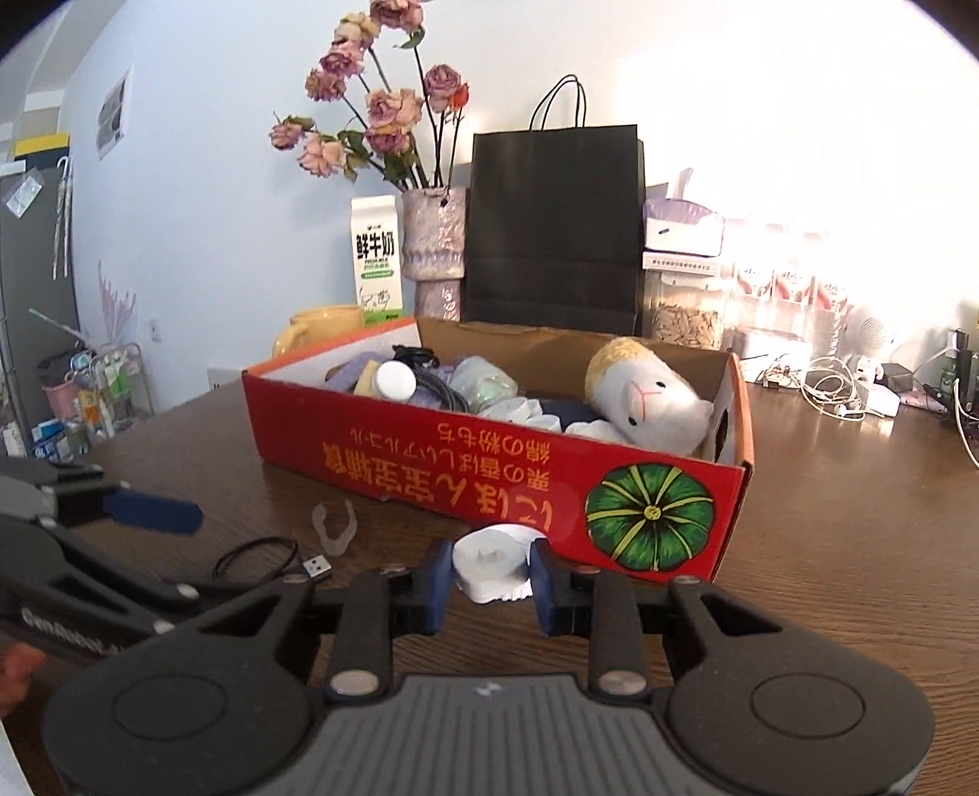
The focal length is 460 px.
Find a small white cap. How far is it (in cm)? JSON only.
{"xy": [396, 382], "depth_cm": 29.6}
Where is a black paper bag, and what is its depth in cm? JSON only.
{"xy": [555, 200], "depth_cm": 55.7}
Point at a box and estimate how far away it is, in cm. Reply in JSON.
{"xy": [470, 468], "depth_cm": 22.6}
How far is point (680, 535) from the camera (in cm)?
18.7
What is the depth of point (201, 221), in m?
1.00
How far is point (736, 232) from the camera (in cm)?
53.2
